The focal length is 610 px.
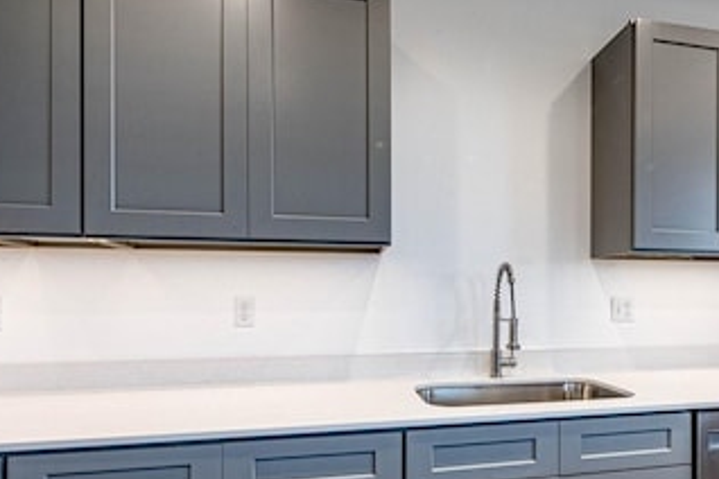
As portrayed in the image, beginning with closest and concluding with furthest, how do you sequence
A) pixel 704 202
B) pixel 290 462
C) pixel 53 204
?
pixel 290 462 < pixel 53 204 < pixel 704 202

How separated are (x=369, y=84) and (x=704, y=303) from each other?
1773 millimetres

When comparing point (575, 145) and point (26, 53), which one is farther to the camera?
point (575, 145)

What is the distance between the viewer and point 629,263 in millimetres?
2519

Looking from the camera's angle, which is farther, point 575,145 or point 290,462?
point 575,145

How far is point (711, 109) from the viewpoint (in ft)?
7.41

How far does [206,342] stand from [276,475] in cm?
78

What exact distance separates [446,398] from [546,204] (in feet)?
3.00

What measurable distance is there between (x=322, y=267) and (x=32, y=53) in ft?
3.55

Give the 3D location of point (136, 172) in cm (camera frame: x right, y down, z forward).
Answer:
(-64, -19, 193)

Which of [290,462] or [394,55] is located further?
[394,55]

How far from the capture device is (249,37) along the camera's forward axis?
2.01 m

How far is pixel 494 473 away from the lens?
1.65 metres

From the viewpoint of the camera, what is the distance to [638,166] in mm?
2205

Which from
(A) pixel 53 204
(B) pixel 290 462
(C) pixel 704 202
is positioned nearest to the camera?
(B) pixel 290 462

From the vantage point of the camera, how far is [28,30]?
6.29 feet

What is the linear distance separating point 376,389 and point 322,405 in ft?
1.08

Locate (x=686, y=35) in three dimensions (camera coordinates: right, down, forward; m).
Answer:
(1.27, -0.78, 2.27)

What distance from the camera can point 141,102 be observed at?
195 cm

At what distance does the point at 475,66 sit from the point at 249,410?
1611 millimetres

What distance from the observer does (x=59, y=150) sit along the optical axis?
1900mm

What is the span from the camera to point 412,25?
2468 mm

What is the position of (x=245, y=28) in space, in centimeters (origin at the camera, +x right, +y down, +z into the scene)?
(-33, -64, 201)
